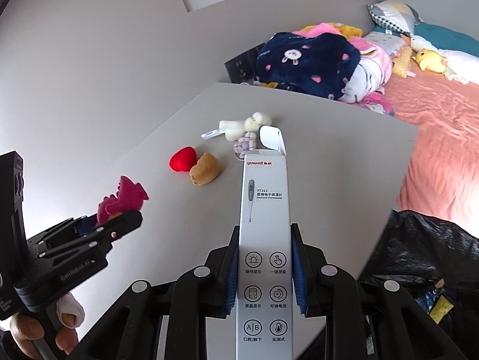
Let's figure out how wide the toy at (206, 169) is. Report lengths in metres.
Approx. 0.031 metres.
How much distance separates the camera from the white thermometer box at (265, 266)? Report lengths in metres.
Approx. 0.093 metres.
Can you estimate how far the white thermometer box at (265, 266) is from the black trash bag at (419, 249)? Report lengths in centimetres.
Approx. 34.0 centimetres.
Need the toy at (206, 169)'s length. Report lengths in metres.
Approx. 0.046 metres.
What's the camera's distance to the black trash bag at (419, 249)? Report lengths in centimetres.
Approx. 28.0 centimetres.
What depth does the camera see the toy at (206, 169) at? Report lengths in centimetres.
Approx. 26.4 centimetres.
